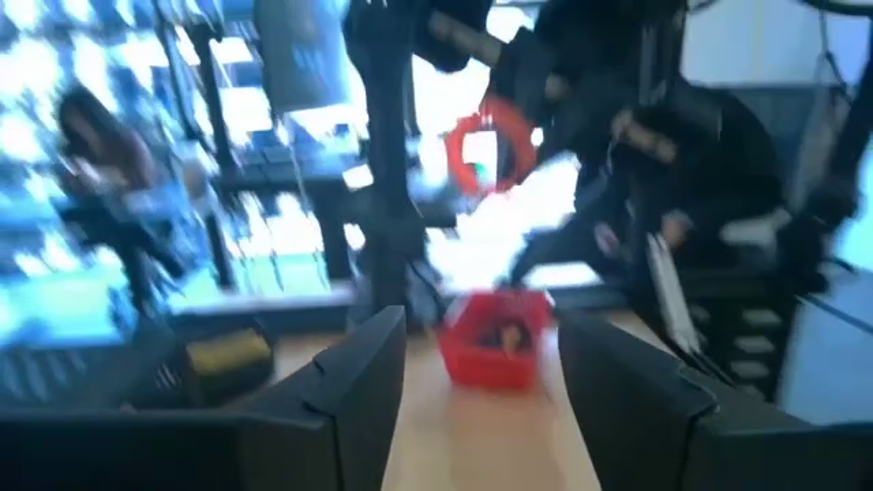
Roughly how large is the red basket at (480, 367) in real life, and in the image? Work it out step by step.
Actual span: about 12.3 cm
Edge pixels: (439, 340), (539, 340)
Span in the image = 539 - 439 = 100 px
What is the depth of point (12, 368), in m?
0.304
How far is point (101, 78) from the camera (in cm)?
264.7
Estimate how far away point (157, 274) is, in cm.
239.9
